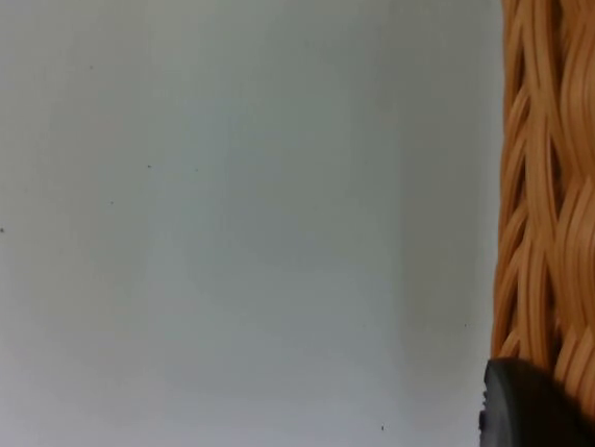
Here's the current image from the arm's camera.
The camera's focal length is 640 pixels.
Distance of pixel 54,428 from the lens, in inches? Roughly 9.6 in
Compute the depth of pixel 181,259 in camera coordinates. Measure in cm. Roughly 26.0 cm
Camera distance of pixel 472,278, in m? Roughly 0.316 m
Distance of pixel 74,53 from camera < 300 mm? Yes
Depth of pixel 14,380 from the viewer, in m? Roughly 0.237 m
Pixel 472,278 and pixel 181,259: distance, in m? Roughly 0.146 m
